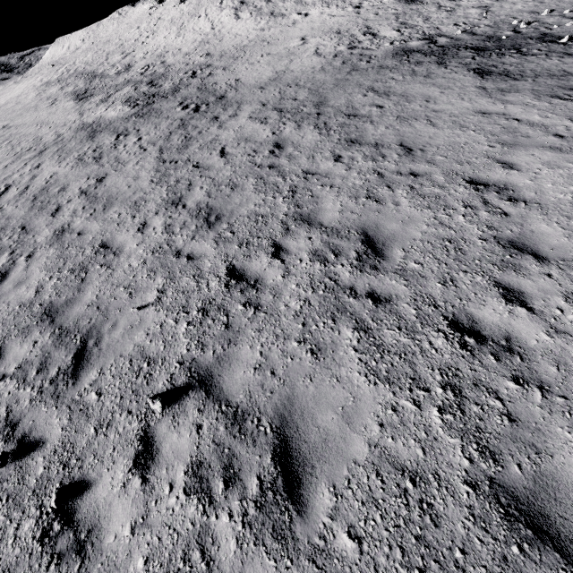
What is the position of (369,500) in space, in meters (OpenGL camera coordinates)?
(0.89, -2.31, -3.09)

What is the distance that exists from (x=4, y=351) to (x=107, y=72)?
3290 centimetres

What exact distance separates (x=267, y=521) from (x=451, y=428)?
7.75 ft

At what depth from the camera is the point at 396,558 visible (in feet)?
9.08

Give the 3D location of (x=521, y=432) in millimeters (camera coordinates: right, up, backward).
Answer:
(2679, -1669, -3266)

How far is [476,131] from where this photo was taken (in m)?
8.09

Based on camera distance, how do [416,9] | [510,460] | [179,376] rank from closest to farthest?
[510,460] < [179,376] < [416,9]

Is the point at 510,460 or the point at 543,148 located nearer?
the point at 510,460

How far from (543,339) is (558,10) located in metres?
21.7

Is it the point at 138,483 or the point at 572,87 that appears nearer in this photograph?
the point at 138,483

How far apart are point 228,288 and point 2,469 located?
13.6 feet

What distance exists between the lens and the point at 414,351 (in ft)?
13.5

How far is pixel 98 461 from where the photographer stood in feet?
12.7

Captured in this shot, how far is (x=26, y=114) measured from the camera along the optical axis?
75.3 ft

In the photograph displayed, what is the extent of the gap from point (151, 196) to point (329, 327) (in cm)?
729

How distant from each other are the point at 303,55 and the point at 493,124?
48.7ft

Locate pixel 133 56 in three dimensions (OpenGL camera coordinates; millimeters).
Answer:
(-15452, 23245, -29000)

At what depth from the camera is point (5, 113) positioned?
1025 inches

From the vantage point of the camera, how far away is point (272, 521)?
3115 mm

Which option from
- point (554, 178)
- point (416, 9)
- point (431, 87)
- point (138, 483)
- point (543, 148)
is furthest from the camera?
point (416, 9)

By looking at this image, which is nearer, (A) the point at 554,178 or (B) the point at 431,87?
(A) the point at 554,178

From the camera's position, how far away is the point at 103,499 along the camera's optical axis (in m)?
3.55

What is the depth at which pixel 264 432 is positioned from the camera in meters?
3.73
